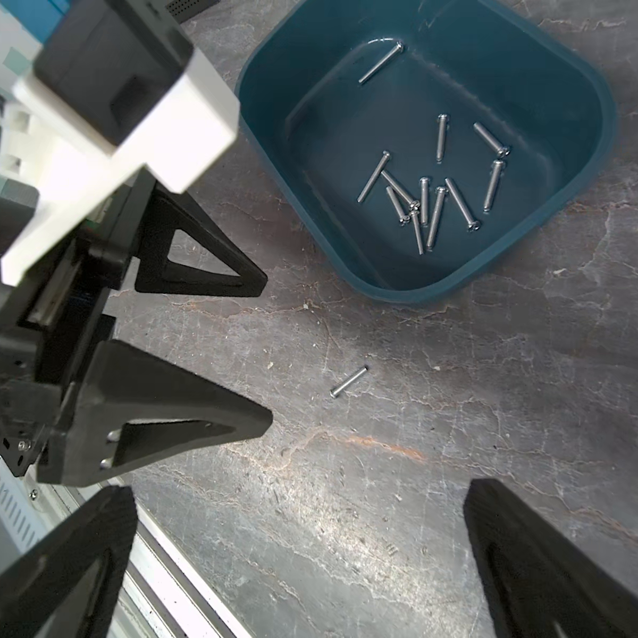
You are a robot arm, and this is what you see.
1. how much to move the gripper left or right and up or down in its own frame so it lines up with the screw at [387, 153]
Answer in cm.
Shift 6.9cm to the right and 6.3cm up.
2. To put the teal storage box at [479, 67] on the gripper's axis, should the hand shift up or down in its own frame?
The gripper should go up.
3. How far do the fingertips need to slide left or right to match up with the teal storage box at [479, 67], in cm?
Looks like 12.5cm to the right.
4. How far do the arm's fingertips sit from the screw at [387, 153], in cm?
27.0cm.
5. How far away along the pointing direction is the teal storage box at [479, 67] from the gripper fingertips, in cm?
Roughly 23.7cm ahead of the tips.
